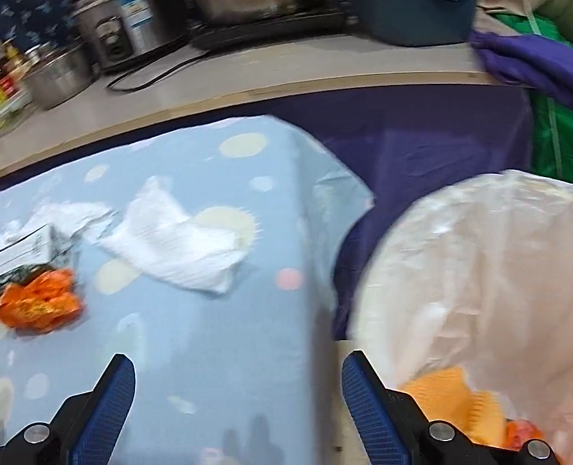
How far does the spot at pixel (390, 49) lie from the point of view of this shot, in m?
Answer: It's about 0.464 metres away.
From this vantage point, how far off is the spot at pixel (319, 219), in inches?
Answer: Estimated at 16.4 inches.
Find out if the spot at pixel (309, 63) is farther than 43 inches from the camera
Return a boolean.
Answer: False
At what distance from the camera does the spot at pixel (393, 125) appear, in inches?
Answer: Approximately 21.2 inches.
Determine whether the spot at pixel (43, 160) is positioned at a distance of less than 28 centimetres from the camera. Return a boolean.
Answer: False
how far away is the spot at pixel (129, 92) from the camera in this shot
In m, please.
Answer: It's 0.563 metres away.
